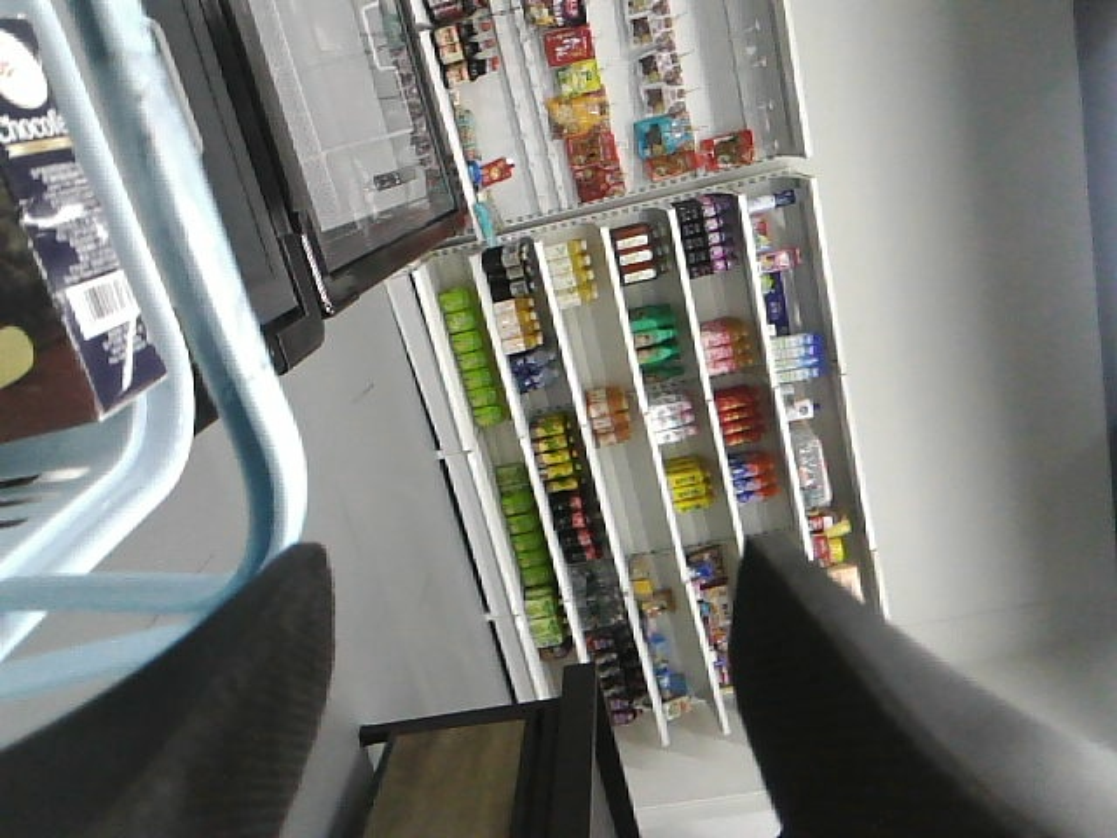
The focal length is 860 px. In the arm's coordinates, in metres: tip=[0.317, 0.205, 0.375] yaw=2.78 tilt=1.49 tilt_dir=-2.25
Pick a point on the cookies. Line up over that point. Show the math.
Cookies: at (72, 262)
Spot straight below the gripper: left of the image
Offset right in the image: about 0.006 m
Offset up in the image: about 0.150 m
Image right, in the arm's axes = (cos(yaw), sin(yaw)) = (cos(2.78), sin(2.78)) = (-0.935, 0.354)
Image up, in the arm's axes = (-sin(yaw), cos(yaw)) = (-0.354, -0.935)
Move = offset right * image right + offset up * image up = 0.006 * (-0.935, 0.354) + 0.150 * (-0.354, -0.935) = (-0.059, -0.138) m
New position = tip + move = (0.317, 0.205) + (-0.059, -0.138) = (0.258, 0.067) m
Length of the move = sqrt((-0.059)^2 + (-0.138)^2) = 0.150 m
Already lined up (within 0.02 m)? 0.150 >= 0.02, so no
